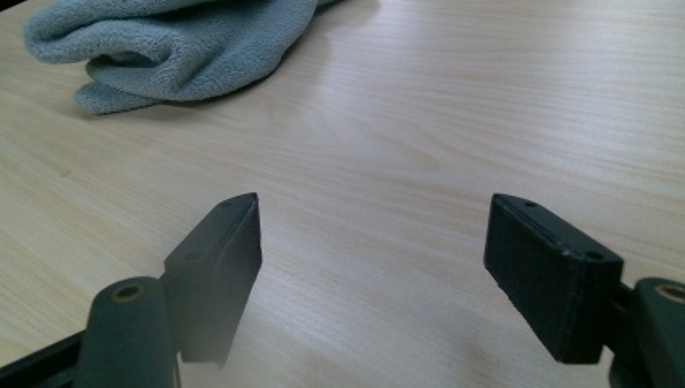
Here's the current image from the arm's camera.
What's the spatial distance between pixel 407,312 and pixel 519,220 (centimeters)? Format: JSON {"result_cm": 6.4}
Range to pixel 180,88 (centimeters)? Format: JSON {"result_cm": 22.7}
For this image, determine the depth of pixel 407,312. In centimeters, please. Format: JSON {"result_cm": 13.1}
